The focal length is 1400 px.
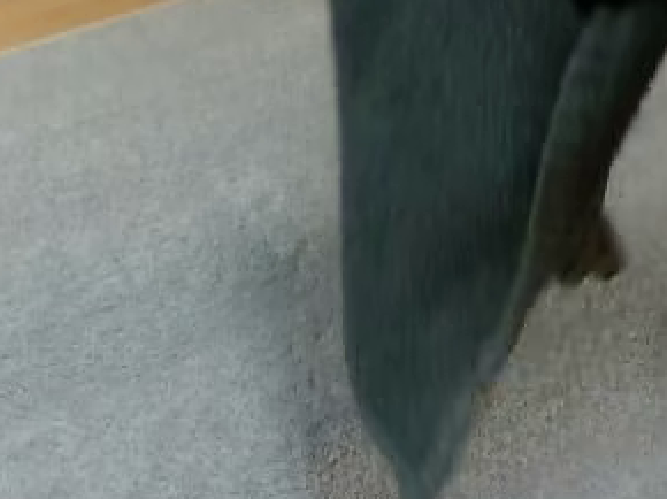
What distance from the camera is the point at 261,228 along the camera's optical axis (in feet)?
2.101

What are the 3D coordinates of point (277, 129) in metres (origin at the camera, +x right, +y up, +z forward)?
(-0.027, 0.058, 0.697)

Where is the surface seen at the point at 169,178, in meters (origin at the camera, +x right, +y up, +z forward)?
(-0.075, 0.032, 0.668)

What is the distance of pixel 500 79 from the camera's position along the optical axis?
0.380 meters

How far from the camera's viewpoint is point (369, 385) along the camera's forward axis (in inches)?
16.23

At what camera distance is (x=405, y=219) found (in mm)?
399

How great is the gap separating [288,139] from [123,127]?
7.9cm

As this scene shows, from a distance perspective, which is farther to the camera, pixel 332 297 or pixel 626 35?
pixel 332 297

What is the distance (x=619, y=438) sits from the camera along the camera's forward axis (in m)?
0.537

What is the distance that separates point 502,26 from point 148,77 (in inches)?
14.93

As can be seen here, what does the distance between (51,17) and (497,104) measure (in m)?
0.446

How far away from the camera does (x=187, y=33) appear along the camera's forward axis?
76.3cm

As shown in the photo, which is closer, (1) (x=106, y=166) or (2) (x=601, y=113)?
(2) (x=601, y=113)

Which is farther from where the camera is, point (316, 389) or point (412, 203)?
point (316, 389)

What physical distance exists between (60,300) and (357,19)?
0.796ft

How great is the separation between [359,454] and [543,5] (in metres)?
0.220

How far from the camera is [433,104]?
39.2 centimetres

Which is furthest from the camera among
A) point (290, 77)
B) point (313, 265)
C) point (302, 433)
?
point (290, 77)

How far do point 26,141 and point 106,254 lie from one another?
95mm

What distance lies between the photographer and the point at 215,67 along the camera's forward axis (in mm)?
739

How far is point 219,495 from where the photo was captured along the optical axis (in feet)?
1.712

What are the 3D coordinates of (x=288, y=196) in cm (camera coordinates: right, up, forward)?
(-2.0, 2.4, 65.8)

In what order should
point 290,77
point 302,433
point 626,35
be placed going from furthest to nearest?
point 290,77
point 302,433
point 626,35
